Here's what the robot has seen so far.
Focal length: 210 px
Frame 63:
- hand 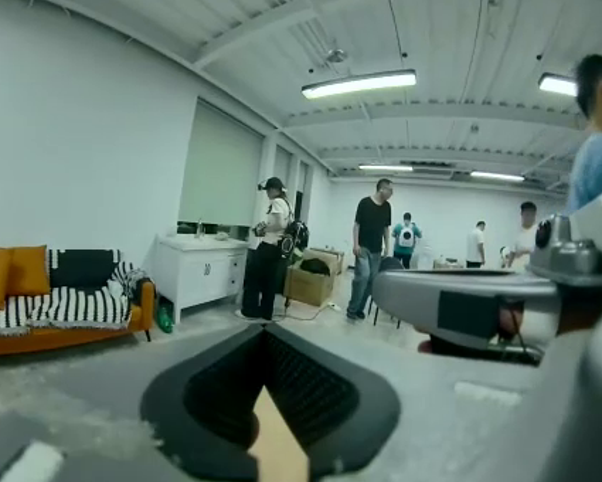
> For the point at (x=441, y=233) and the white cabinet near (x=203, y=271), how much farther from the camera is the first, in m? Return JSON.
{"answer_m": 1.53}
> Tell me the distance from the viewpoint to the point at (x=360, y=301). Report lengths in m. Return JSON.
{"answer_m": 2.21}
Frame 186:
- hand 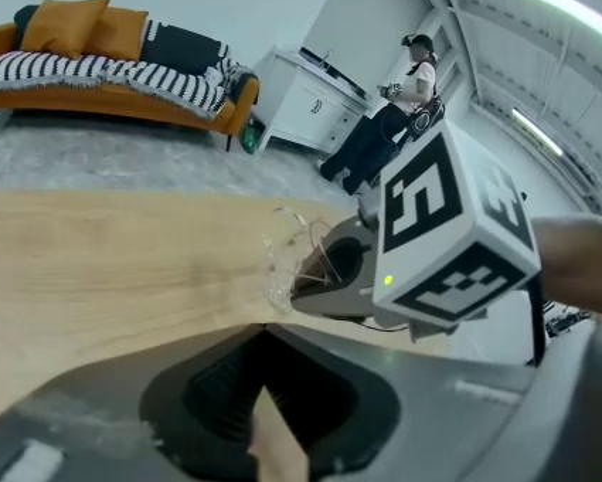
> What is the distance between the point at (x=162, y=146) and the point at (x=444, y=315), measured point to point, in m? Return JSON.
{"answer_m": 1.39}
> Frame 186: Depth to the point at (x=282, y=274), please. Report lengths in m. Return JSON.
{"answer_m": 0.32}
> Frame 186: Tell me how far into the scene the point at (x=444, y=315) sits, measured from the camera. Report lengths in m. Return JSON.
{"answer_m": 0.11}
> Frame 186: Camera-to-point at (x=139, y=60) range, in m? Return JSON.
{"answer_m": 0.83}
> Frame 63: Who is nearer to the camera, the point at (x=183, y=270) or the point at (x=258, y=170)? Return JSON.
{"answer": "point at (x=183, y=270)"}
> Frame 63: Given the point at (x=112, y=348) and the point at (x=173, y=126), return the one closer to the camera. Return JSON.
{"answer": "point at (x=112, y=348)"}
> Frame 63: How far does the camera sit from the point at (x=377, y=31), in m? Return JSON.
{"answer_m": 1.14}
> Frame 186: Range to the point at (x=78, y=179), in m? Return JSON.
{"answer_m": 0.59}
